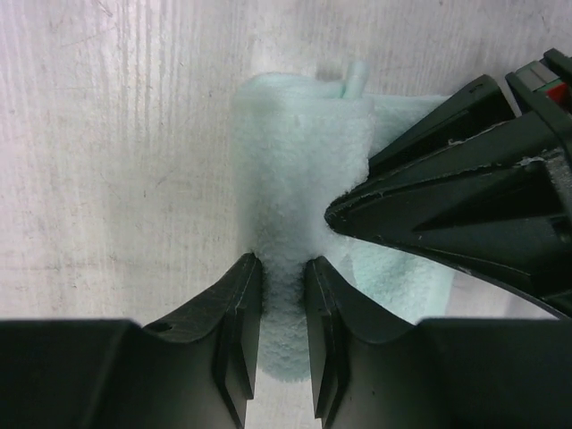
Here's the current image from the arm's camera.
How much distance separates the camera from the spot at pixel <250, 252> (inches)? 5.4
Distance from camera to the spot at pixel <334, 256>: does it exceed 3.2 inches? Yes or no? yes
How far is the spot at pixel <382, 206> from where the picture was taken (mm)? 131
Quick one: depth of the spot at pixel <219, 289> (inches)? 3.9
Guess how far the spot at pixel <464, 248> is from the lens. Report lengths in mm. 129
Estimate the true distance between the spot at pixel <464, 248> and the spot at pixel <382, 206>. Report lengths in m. 0.034
